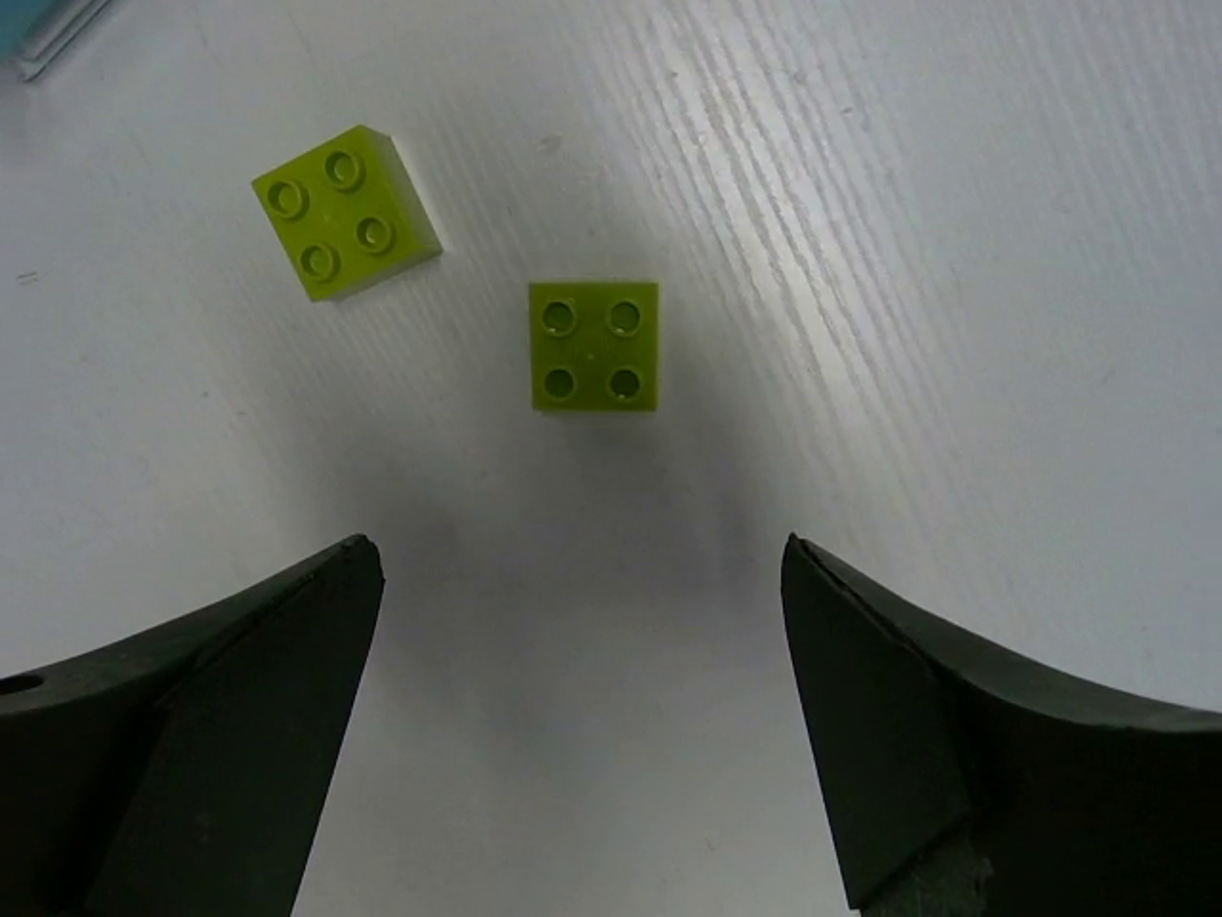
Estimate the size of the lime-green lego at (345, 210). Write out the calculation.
Physical size ≈ 3.3 cm
Endpoints: (315, 149), (380, 279)
Size in pixels = √((380 − 315)² + (279 − 149)²) = 145 px
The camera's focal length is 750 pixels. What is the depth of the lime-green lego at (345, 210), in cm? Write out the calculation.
Depth = focal length × physical size / size in pixels = 750 × 3.3 / 145 = 17.1 cm
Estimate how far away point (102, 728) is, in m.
0.07
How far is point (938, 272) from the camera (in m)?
0.19
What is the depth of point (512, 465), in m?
0.21
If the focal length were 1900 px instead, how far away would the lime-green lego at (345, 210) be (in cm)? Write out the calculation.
Depth = focal length × physical size / size in pixels = 1900 × 3.3 / 145 = 43.2 cm
